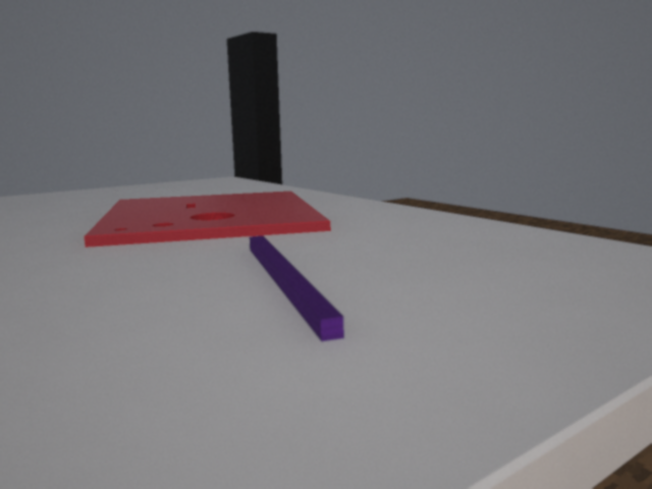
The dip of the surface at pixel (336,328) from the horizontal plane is 90 deg.
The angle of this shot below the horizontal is 13 deg.
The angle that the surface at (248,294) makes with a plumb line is 90 deg.
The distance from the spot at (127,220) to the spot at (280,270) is 23.2 centimeters.
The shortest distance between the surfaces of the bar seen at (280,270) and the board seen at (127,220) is 4.9 centimeters.
